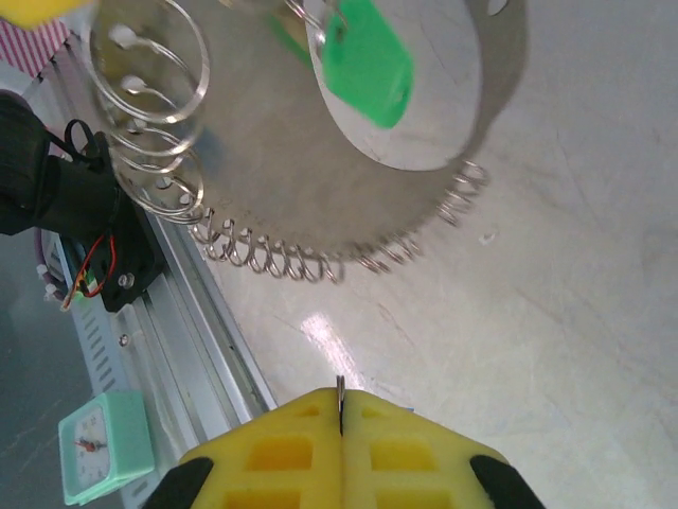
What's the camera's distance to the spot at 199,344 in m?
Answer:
0.311 metres.
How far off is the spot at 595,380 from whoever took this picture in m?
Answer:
0.190 metres.
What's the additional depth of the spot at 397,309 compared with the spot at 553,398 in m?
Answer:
0.047 metres.
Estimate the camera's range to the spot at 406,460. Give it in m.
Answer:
0.072 metres.
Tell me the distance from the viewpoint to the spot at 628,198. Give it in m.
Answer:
0.202 metres.
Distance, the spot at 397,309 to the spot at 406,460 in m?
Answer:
0.173 metres.
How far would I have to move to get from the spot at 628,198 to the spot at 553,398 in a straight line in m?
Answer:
0.104 metres.
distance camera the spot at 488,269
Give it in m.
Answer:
0.224 metres.
